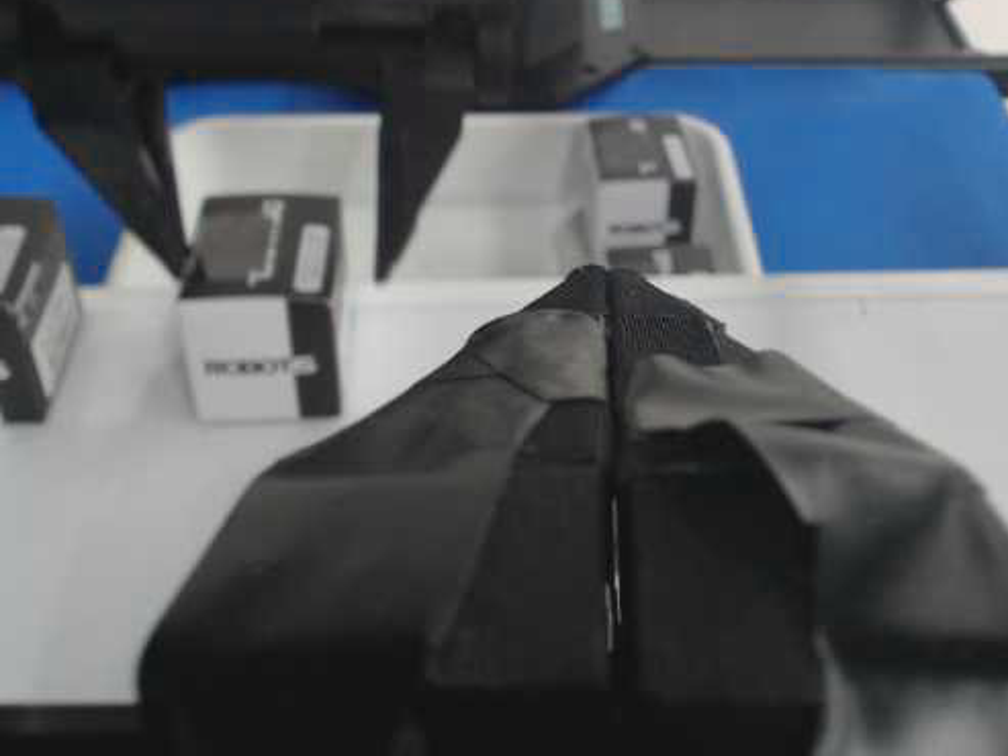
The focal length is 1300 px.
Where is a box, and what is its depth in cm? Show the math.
Location: (266, 274)
Opposite edges: (262, 195), (262, 419)
Apparent size = 419 − 195 = 224 px
Actual size ≈ 7.7 cm
Distance from the camera = focal length × actual size ÷ apparent size = 1300 × 7.7 ÷ 224 = 44.7 cm
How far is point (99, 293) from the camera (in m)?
0.486
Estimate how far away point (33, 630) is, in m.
0.373
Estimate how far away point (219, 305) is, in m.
0.409
